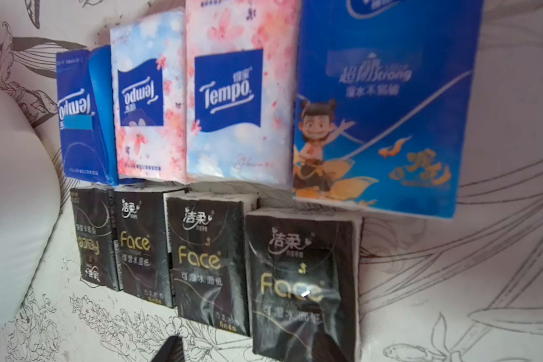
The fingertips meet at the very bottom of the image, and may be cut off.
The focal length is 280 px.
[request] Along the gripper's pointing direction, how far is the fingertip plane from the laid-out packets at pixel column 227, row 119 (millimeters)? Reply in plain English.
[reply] About 55 millimetres.
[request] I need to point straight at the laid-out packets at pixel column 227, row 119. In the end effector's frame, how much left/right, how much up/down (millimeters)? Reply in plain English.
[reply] You'd move 10 millimetres to the left and 60 millimetres up.
